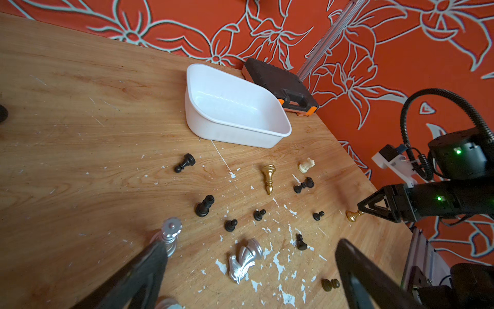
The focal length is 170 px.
<question>How far ahead along the tool axis is the black pawn @ <189, 161> from the TCP?</question>
<answer>0.182 m</answer>
<question>Give the depth of the small gold pawn @ <268, 170> relative to the camera.</question>
<answer>0.358 m</answer>
<question>how much do we shift the wrist sideways to center the fingers on the small gold pawn @ <268, 170></question>
<answer>right by 0.039 m</answer>
